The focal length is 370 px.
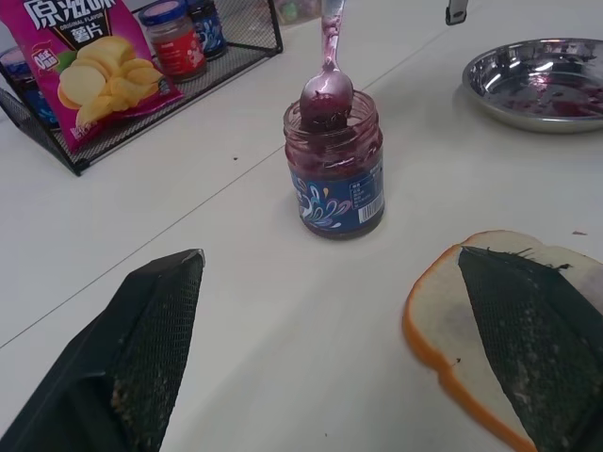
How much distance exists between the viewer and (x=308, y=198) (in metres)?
0.223

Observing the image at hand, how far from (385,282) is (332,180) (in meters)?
0.068

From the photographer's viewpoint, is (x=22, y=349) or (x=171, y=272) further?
(x=22, y=349)

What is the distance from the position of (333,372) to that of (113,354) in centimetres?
14.7

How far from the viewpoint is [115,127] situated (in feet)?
1.345

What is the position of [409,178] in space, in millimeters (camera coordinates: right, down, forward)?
(81, -37, 278)

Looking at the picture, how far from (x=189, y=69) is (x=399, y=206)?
357mm

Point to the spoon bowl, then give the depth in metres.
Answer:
(327, 91), 0.188 metres

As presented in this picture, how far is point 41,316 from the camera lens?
0.248 meters

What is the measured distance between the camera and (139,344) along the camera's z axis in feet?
0.211

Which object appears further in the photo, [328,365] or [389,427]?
[328,365]

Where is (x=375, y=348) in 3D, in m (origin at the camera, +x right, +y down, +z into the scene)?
(0.038, 0.062, 0.192)

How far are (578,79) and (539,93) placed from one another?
3.6 cm

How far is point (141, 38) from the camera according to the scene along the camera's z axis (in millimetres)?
386

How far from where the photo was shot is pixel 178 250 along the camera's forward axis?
269mm

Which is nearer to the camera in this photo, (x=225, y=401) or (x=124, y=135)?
(x=225, y=401)

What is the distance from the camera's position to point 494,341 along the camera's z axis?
86 millimetres

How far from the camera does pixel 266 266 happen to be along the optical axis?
24.4 cm
